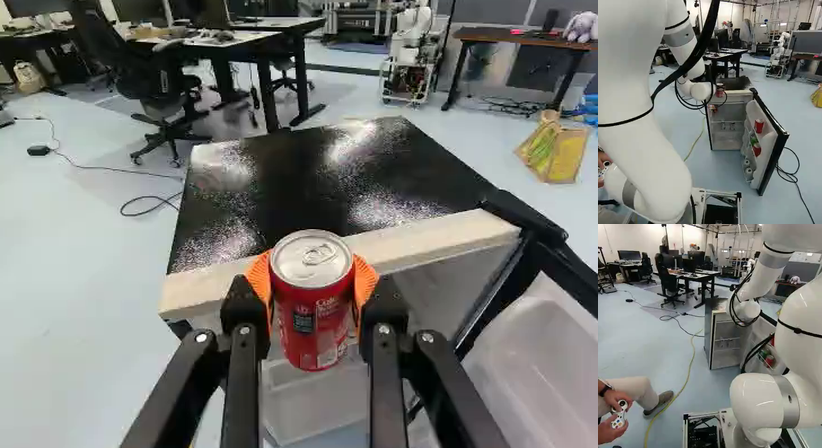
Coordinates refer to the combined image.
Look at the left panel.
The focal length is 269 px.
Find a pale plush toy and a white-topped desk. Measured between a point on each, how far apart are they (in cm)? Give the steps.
Pale plush toy: pixel (581, 26), depth ≈ 193.8 cm
White-topped desk: pixel (222, 43), depth ≈ 170.1 cm
Offset in the image plane ≈ 262.4 cm
Depth offset = 193.8 - 170.1 = 23.7 cm
Straight-line distance = √(offset in the image plane² + depth offset²) = √(262.4² + 23.7²) = 263.5 cm
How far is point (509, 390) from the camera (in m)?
0.35
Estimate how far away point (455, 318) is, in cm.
51.5
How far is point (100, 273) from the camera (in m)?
1.33
